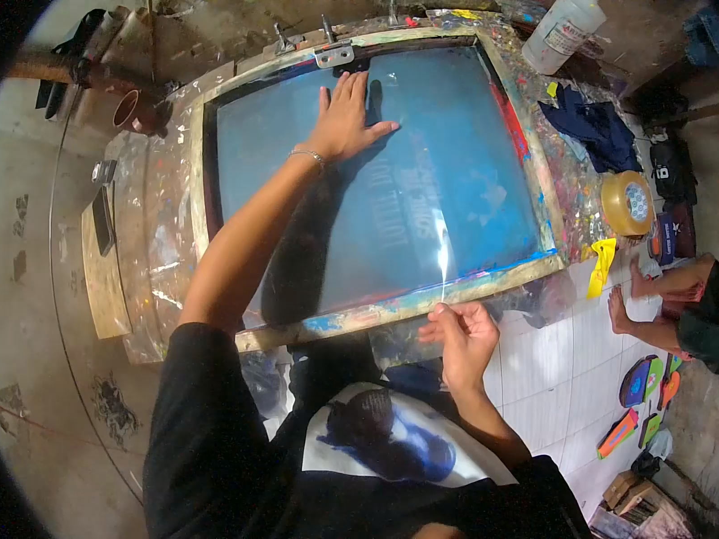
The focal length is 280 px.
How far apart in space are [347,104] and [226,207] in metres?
0.25

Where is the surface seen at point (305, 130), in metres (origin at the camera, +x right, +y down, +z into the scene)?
(-0.086, -0.215, 0.384)

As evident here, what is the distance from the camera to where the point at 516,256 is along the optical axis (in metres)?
0.37

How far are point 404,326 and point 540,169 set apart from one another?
0.31 meters

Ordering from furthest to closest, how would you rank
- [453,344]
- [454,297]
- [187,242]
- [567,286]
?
1. [567,286]
2. [187,242]
3. [454,297]
4. [453,344]

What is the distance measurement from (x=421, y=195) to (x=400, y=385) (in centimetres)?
29.9

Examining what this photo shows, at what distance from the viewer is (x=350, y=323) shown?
1.161 ft

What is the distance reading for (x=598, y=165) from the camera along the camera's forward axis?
34.2 cm

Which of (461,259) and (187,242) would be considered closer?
(461,259)

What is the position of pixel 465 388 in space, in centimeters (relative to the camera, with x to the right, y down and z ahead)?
(12.7, 14.6, 29.5)

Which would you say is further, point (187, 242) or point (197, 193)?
point (187, 242)

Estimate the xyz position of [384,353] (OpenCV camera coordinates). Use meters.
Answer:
(0.036, 0.126, 0.399)

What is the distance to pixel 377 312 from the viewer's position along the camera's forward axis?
0.35m

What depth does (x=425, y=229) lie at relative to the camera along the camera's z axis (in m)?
0.38

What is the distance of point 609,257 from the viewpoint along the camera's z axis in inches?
13.96

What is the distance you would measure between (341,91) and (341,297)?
0.31 meters

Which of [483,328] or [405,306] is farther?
[405,306]

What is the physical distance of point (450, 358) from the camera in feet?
1.00

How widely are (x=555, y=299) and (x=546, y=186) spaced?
71.4 cm

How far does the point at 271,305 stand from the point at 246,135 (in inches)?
11.07

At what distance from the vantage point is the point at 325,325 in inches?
14.05

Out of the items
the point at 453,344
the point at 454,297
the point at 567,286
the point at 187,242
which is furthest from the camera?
the point at 567,286

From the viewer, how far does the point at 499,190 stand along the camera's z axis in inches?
14.37
